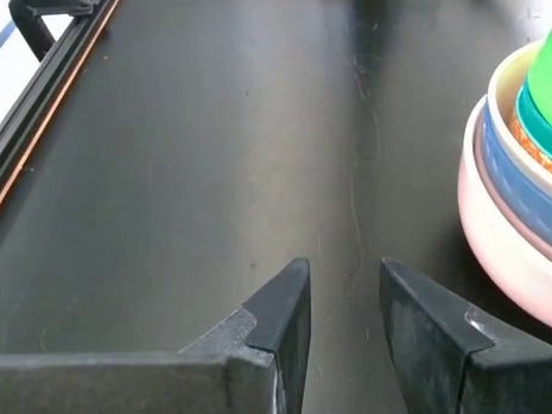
* **closer to viewer the spot at pixel (x=262, y=327) vs the spot at pixel (x=468, y=178):** The spot at pixel (x=262, y=327).
* **d(the spot at pixel (x=19, y=234), the spot at pixel (x=437, y=260)):** 12in.
* **farther item, the spot at pixel (x=45, y=310) vs the spot at pixel (x=488, y=40):** The spot at pixel (x=488, y=40).
* **point-to-point distance the spot at pixel (x=262, y=327)–the spot at pixel (x=468, y=178):** 7in.
* **depth reading for the spot at pixel (x=368, y=95):** 15in.
